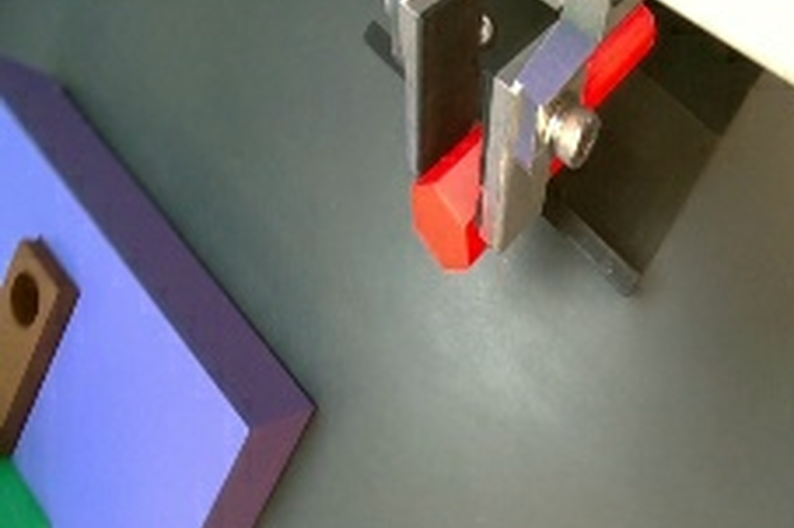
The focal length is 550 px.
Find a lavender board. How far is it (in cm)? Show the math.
Location: (155, 442)
Opposite edges: (40, 398), (306, 398)
Apparent size = 306 - 40 = 266 px
Real size ≈ 12.3 cm
Depth = focal length · real size / apparent size = 550 · 12.3 / 266 = 25.4 cm
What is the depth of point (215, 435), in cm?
22.2
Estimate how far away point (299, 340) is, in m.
0.271
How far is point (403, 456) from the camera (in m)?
0.253
